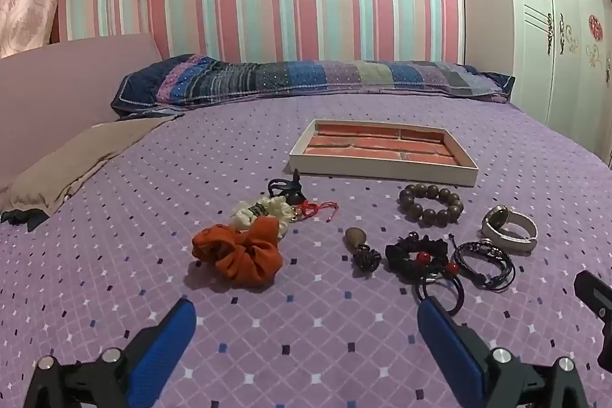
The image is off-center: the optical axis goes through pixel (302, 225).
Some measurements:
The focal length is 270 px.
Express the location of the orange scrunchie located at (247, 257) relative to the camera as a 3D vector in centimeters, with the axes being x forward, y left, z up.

(24.6, 5.3, -3.5)

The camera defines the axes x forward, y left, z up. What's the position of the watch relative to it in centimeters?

(28.4, -25.5, 0.5)

